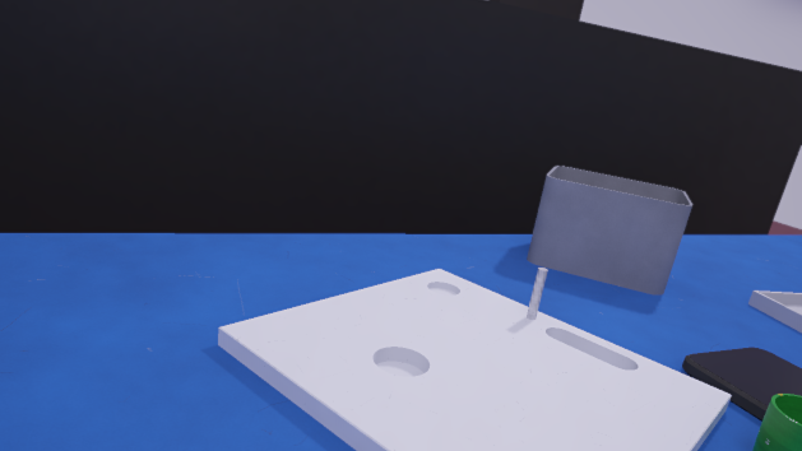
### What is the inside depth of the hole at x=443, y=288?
0.4 cm.

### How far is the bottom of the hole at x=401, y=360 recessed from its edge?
0.8 cm.

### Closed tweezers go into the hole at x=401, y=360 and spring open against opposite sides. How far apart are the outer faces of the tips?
2.6 cm.

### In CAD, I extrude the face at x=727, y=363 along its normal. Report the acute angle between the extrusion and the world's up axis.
0°.

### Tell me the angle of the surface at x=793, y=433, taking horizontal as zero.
90°.

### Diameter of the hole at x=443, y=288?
2.0 cm.

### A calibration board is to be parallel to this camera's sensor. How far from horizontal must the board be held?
74°.

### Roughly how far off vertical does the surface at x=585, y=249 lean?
0°.

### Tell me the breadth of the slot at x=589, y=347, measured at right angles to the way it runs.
1.7 cm.

